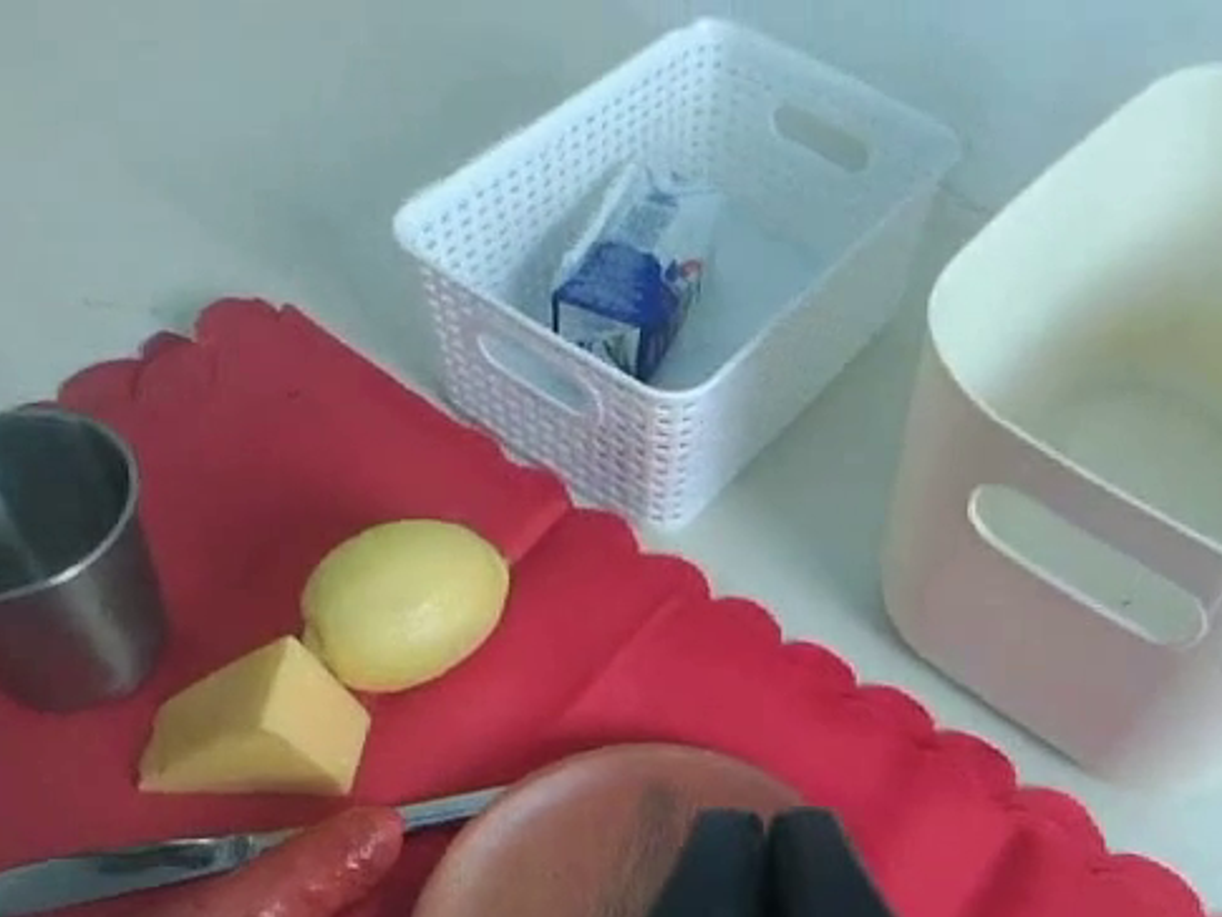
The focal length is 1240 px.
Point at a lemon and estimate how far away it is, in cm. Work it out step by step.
Location: (401, 603)
Endpoints: (333, 670), (472, 531)
Apparent size = √((472 - 333)² + (670 - 531)²) = 197 px
Actual size ≈ 6.7 cm
Depth = focal length · actual size / apparent size = 1240 · 6.7 / 197 = 42.2 cm
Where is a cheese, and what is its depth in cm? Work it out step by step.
Location: (268, 724)
Endpoints: (158, 714), (367, 717)
Apparent size = √((367 - 158)² + (717 - 714)²) = 209 px
Actual size ≈ 7.0 cm
Depth = focal length · actual size / apparent size = 1240 · 7.0 / 209 = 41.5 cm
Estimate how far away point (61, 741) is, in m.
0.430
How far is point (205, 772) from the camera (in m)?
0.413
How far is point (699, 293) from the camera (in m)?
0.597
